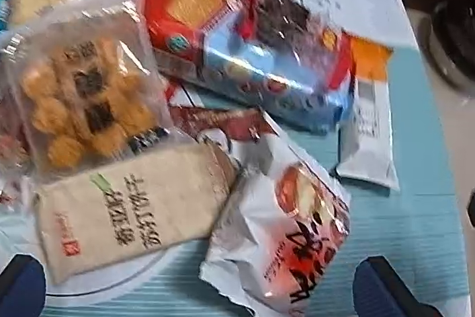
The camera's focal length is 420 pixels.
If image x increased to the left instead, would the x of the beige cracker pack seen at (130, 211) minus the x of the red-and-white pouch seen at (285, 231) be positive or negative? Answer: Positive.
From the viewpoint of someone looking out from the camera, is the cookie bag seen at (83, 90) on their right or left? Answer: Left.
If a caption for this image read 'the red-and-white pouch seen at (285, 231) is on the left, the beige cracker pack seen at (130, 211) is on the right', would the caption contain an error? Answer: Yes.
